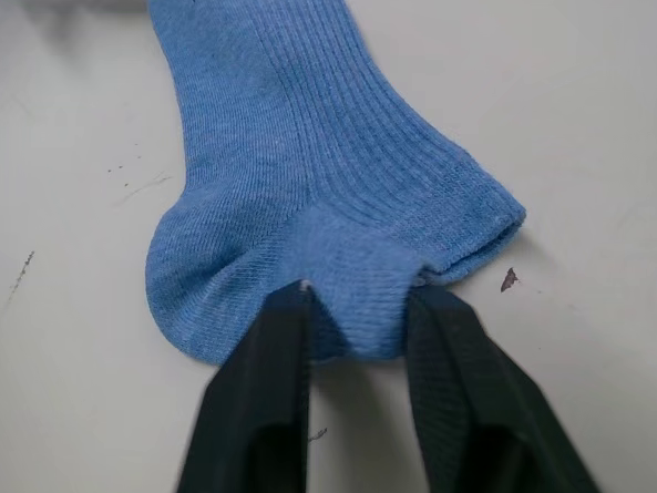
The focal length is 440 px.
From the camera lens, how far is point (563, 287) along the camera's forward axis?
0.11 meters

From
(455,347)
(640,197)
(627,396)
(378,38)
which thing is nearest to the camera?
(455,347)

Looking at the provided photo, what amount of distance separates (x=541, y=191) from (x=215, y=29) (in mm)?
130

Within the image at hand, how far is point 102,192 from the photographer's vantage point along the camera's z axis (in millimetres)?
152

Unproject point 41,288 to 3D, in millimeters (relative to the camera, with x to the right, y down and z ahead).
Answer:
(-93, 14, 137)

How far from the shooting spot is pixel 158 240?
0.12 metres

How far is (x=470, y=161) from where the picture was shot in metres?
0.12

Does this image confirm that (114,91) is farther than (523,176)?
Yes

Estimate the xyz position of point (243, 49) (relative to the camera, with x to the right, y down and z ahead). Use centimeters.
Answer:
(-3.1, -7.2, 15.8)

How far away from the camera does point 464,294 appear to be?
11.0 centimetres

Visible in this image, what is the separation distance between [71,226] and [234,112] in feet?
0.23

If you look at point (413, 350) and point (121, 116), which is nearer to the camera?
point (413, 350)

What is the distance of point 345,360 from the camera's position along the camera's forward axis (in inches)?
4.06

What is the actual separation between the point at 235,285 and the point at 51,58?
0.571 feet

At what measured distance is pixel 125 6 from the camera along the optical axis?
0.704 feet

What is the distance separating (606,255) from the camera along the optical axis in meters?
0.11

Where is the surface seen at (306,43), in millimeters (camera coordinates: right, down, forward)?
(-8, -72, 153)

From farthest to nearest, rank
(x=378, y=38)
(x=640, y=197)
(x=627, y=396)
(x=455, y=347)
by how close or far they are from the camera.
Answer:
1. (x=378, y=38)
2. (x=640, y=197)
3. (x=627, y=396)
4. (x=455, y=347)

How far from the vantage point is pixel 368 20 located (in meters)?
0.17

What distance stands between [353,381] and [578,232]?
0.07 meters

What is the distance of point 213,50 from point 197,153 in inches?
1.92

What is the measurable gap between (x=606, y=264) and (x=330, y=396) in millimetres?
78

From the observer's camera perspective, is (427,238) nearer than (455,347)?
No
